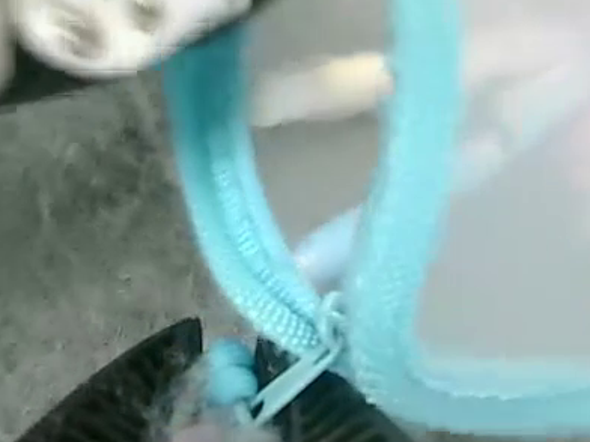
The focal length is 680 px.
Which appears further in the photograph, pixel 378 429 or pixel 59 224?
pixel 59 224

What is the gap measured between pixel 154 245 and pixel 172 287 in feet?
0.052

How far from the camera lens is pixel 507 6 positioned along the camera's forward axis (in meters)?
0.245

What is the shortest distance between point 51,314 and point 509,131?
0.173m

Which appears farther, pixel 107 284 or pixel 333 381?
pixel 107 284

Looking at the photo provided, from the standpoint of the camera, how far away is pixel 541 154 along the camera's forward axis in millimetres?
255

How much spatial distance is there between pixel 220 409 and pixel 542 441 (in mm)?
180

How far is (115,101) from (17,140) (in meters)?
0.034

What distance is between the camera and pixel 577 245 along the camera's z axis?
10.17 inches

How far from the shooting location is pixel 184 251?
0.757 feet

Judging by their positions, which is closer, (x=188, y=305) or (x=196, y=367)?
(x=196, y=367)

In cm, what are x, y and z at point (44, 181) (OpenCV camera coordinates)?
(-8.3, -1.3, 22.3)

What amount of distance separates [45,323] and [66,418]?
134 mm

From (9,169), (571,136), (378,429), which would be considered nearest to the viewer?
(378,429)

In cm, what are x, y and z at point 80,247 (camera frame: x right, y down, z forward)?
(-7.2, 0.9, 22.5)

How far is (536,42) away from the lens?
9.89 inches

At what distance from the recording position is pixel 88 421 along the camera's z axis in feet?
0.326

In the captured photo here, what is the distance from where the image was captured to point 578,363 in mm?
256

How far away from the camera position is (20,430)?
223 millimetres

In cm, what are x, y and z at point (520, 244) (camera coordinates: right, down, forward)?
(8.2, 0.9, 25.0)

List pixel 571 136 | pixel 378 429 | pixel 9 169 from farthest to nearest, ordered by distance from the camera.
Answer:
pixel 571 136 → pixel 9 169 → pixel 378 429

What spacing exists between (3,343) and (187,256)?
6.7cm

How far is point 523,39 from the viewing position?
24.9cm
